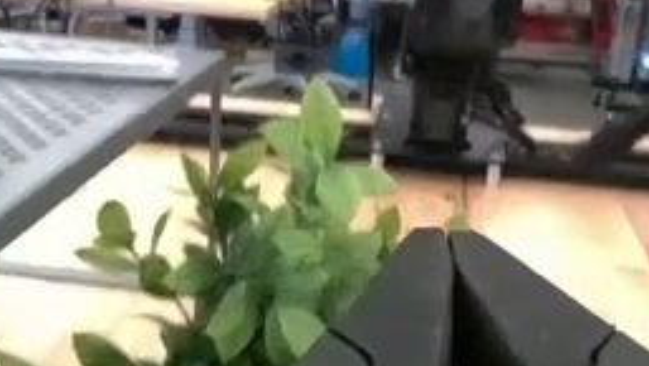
### Could you estimate how far point [645, 230] is from the camera?
Options: 0.302 meters | 1.407 meters | 0.651 meters
0.651 meters

### Of point [367, 253] and point [132, 319], which has the smaller depth?
Options: point [132, 319] | point [367, 253]
point [367, 253]

### how far point [635, 215] from point [339, 132]
Options: 0.057 meters | 0.235 meters | 0.476 meters | 0.116 meters
0.476 meters

### How far from the camera would you say point [450, 23] is?
Options: 0.351 meters | 0.535 meters
0.535 meters

